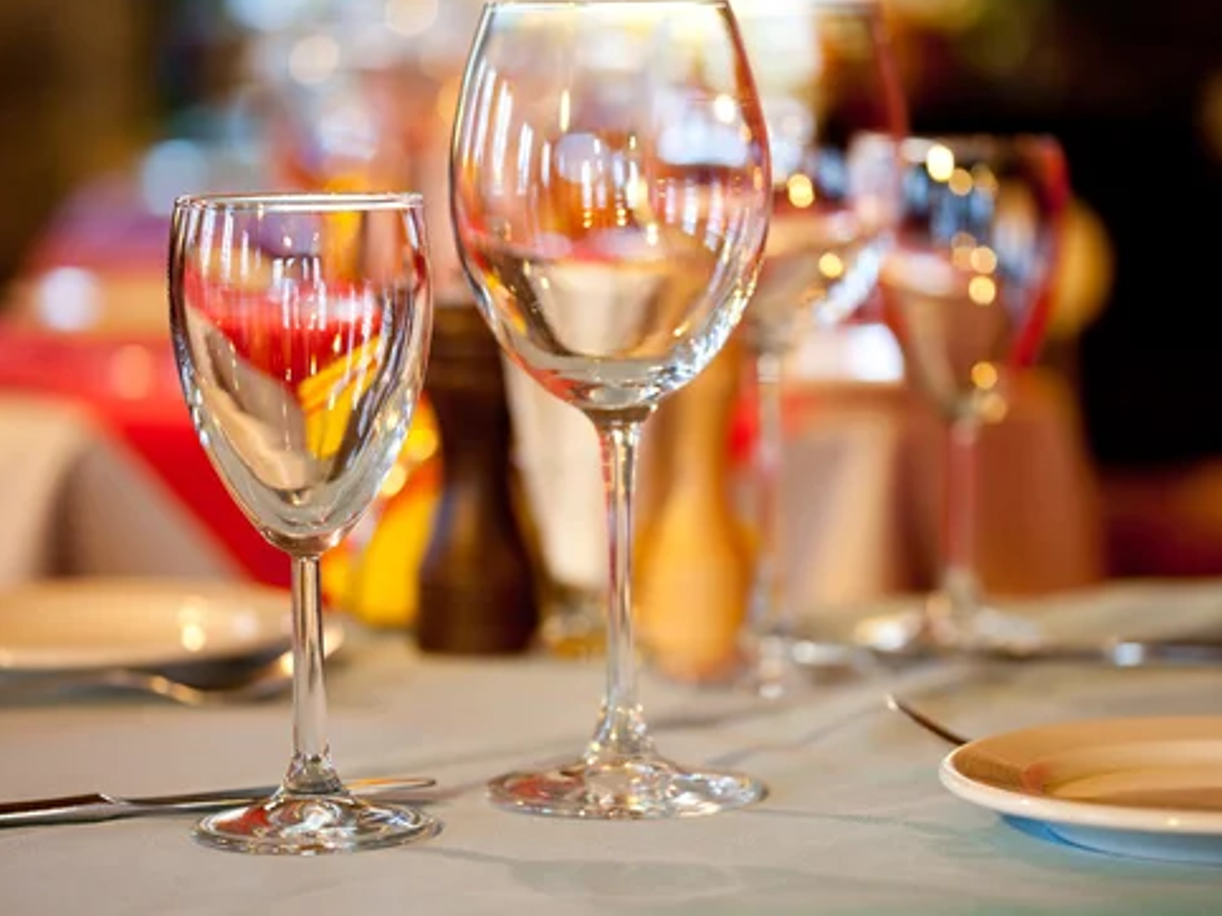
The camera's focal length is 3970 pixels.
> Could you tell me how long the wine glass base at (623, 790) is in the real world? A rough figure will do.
7 cm.
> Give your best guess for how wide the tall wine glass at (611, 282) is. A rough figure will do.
8 cm.
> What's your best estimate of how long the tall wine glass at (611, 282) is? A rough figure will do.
22 cm.
